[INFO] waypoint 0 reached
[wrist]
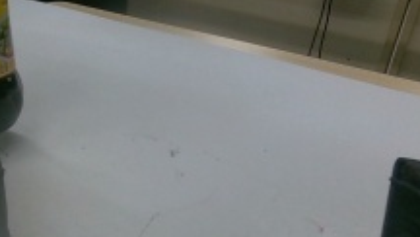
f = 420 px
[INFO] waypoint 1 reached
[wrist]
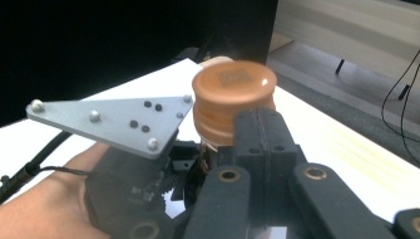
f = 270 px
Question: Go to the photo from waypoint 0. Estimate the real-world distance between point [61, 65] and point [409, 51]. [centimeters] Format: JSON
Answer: {"answer_cm": 131.1}

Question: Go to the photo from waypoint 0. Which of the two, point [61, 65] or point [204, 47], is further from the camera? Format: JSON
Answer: {"answer": "point [204, 47]"}

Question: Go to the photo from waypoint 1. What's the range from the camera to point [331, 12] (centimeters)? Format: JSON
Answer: {"answer_cm": 138.0}

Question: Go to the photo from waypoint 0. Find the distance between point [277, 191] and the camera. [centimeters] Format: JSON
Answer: {"answer_cm": 25.2}

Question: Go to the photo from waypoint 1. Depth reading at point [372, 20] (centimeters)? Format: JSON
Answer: {"answer_cm": 124.6}

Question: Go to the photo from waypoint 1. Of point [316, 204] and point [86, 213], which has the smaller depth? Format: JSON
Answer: {"answer": "point [316, 204]"}

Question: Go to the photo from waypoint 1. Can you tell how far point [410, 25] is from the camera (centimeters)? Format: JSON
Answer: {"answer_cm": 113.7}

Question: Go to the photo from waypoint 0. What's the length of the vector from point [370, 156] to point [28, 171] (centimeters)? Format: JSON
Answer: {"answer_cm": 22.4}

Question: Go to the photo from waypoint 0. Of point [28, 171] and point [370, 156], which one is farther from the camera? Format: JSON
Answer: {"answer": "point [370, 156]"}

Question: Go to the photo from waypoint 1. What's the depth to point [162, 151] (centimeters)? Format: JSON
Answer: {"answer_cm": 14.4}

